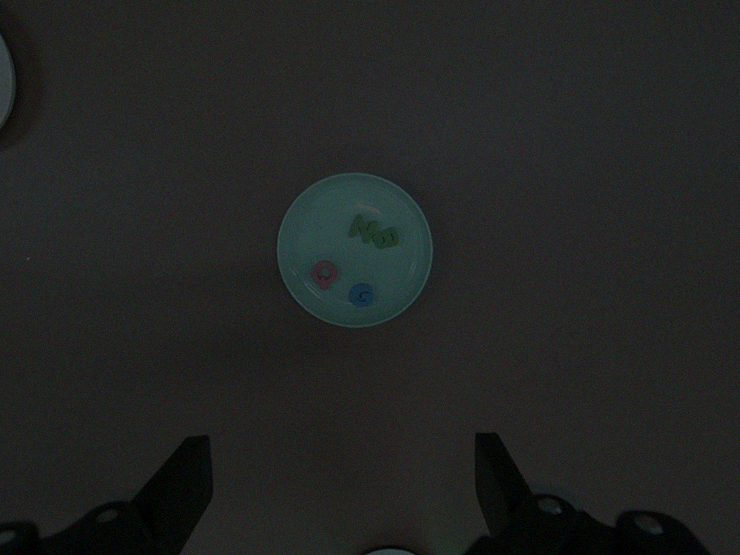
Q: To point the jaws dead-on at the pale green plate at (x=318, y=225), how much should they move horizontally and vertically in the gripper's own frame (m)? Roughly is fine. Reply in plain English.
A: The move is 0.06 m to the left and 0.08 m up.
